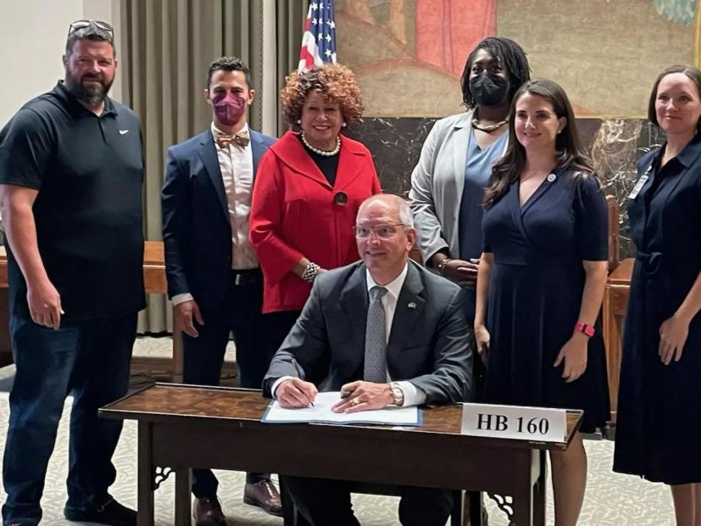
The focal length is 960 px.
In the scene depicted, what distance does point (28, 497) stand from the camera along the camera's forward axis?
312 cm

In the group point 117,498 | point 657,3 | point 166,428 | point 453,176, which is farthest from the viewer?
point 657,3

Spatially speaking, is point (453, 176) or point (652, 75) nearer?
point (453, 176)

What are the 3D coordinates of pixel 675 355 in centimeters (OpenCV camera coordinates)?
(91, 26, 266)

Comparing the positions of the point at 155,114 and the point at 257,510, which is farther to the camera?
the point at 155,114

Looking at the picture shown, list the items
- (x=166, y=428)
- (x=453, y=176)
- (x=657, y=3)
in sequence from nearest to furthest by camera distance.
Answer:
1. (x=166, y=428)
2. (x=453, y=176)
3. (x=657, y=3)

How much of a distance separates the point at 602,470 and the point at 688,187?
1804 millimetres

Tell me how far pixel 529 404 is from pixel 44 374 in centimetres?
153

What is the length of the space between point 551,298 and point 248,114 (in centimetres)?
406

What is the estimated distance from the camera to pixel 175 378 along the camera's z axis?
522 cm

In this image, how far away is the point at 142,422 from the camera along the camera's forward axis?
2.51 meters

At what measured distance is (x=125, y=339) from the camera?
3316mm

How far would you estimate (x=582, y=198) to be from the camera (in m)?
2.67

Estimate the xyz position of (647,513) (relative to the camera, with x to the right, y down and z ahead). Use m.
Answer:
(1.11, 0.93, 3.55)

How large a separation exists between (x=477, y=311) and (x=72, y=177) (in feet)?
4.38

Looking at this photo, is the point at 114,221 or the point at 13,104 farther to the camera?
the point at 13,104

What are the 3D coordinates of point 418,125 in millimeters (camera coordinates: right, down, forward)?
(453, -913, 6386)

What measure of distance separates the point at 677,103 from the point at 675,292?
1.71ft

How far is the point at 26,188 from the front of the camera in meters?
2.95

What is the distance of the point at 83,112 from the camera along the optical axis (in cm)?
311

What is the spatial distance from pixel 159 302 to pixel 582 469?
4408 millimetres

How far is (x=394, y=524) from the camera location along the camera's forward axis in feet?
11.3

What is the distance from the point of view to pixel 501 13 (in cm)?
618
